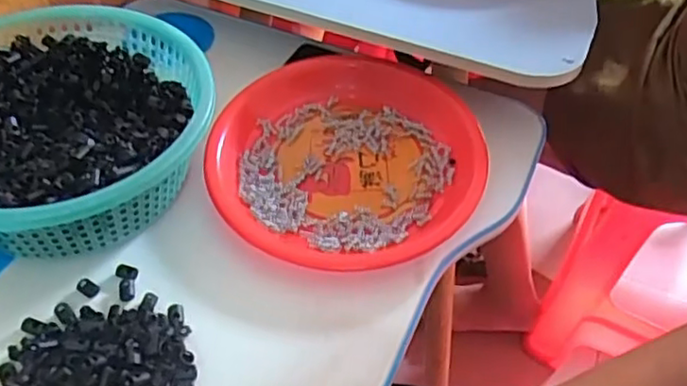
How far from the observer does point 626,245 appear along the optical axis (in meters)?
0.97

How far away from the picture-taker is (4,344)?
458 millimetres

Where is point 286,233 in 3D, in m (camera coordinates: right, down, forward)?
(-0.045, 0.032, 0.518)

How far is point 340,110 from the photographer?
61.2 centimetres

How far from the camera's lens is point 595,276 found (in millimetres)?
1024

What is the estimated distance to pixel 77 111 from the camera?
57.8cm

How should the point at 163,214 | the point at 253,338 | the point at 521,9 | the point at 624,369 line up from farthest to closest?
the point at 521,9 → the point at 163,214 → the point at 253,338 → the point at 624,369

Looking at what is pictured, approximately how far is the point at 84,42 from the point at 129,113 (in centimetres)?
9.3

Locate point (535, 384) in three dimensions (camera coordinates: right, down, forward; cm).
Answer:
(33.4, 33.3, 115.8)

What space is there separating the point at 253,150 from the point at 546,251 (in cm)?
102.1

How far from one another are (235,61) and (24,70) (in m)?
0.23

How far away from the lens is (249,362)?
45.4cm

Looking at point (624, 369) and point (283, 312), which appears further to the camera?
point (283, 312)

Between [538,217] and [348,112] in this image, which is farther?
[538,217]

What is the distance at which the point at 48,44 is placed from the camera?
590 mm

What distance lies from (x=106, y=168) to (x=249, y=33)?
31.3cm

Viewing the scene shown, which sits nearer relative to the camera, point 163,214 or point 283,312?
point 283,312

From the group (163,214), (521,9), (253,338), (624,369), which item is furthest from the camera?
(521,9)

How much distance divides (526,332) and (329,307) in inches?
31.45

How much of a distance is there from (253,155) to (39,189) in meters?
0.18

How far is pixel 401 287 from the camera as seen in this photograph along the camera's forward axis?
0.48 metres

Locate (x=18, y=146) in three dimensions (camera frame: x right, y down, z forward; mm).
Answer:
(-266, -38, 534)

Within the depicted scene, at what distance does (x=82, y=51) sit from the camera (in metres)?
0.59
